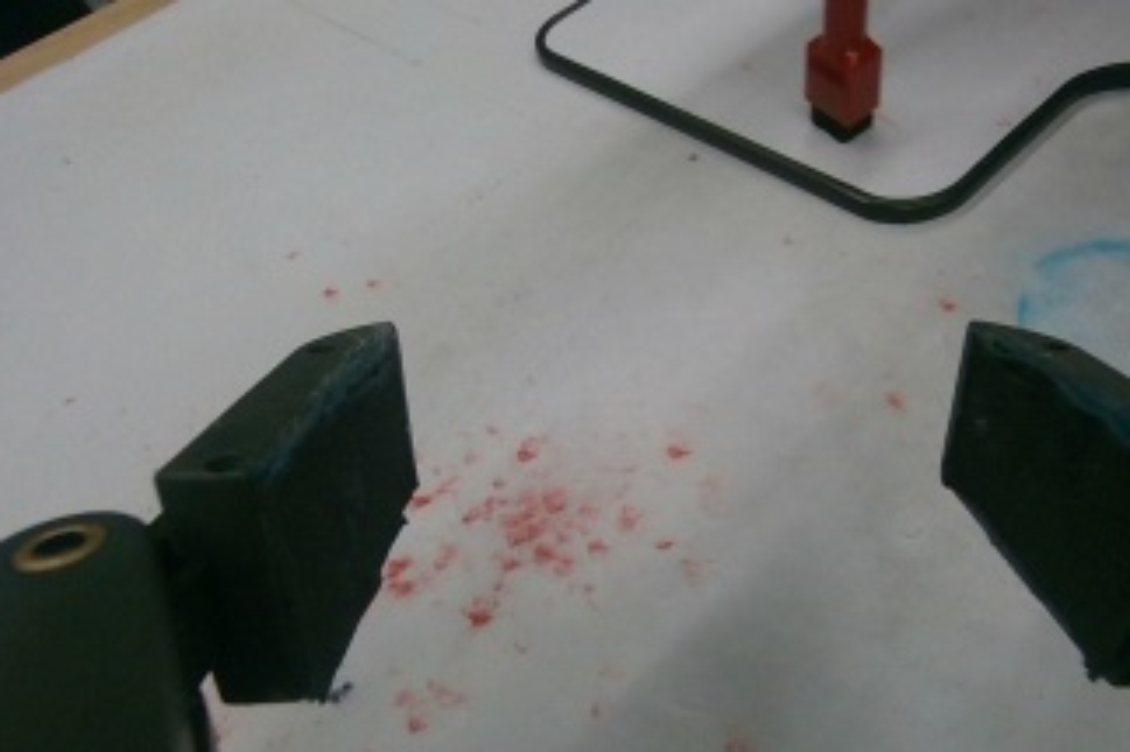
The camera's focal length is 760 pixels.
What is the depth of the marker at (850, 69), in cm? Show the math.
True size ≈ 1.8 cm
Edge pixels: (806, 69), (879, 69)
Size in the image = 879 − 806 = 73 px
Depth = focal length × true size / size in the image = 760 × 1.8 / 73 = 18.7 cm
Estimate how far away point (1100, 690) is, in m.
0.118
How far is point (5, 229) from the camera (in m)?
0.249
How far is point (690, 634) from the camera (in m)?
0.133
